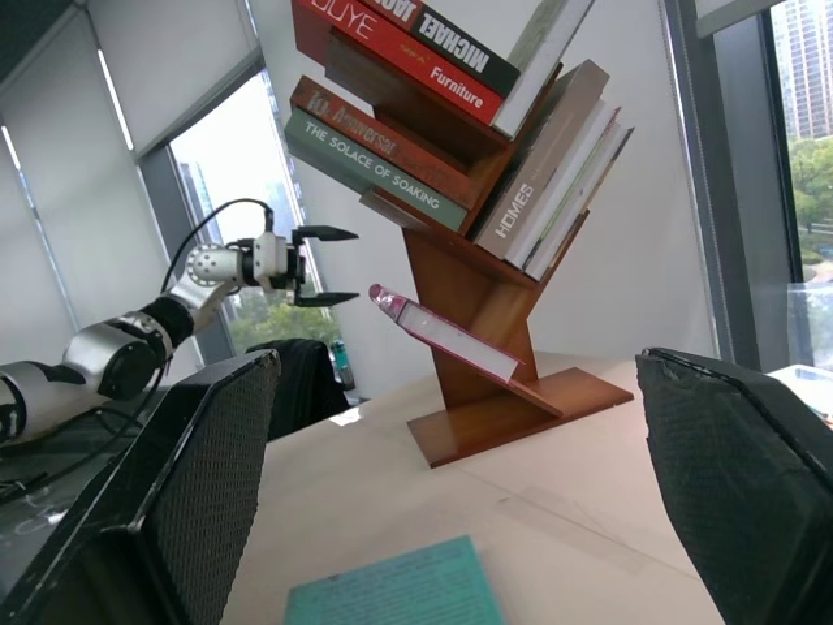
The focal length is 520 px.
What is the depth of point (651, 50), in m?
0.85
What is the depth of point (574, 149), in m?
0.55
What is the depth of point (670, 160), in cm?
86.7
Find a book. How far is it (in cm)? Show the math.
Position in the image: (316, 143)
Edges: (286, 125), (457, 228)
Apparent size = sqrt((457 - 286)^2 + (228 - 125)^2) = 200 px
Real size ≈ 20.1 cm
Distance from the camera = focal length * real size / apparent size = 520 * 20.1 / 200 = 52.3 cm
